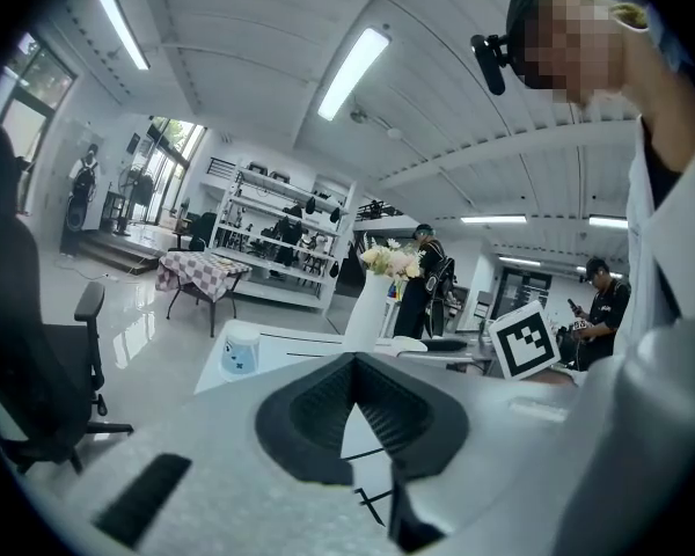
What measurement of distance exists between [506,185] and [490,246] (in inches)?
109.12

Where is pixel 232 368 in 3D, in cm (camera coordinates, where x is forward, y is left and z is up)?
(23.9, 18.6, -14.9)

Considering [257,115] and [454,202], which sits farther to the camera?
[454,202]

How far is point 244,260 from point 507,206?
461.7 cm

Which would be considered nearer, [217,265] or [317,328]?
[217,265]

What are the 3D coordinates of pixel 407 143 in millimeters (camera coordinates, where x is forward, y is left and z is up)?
(1978, -832, 1884)

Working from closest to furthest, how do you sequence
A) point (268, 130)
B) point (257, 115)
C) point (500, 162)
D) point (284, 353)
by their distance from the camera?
point (284, 353), point (500, 162), point (257, 115), point (268, 130)

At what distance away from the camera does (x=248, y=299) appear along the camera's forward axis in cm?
259.1

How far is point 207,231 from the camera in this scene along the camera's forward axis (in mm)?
2309

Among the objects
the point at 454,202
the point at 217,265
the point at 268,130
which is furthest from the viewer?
the point at 454,202

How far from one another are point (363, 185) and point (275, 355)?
3.629 meters

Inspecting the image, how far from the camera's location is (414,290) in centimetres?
176.4

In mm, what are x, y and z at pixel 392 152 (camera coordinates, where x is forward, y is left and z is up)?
(2360, -710, 2009)

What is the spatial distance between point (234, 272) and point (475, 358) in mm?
1807

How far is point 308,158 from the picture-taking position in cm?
281.8

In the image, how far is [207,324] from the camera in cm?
153.2

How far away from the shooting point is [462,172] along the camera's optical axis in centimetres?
216.9

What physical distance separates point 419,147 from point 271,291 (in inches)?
128.05

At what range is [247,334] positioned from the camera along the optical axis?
26.1cm

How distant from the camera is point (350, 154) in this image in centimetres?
275.8

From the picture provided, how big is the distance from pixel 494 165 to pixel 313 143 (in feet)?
9.698

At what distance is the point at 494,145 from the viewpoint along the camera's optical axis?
1.326 meters

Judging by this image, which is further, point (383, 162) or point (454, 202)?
point (454, 202)
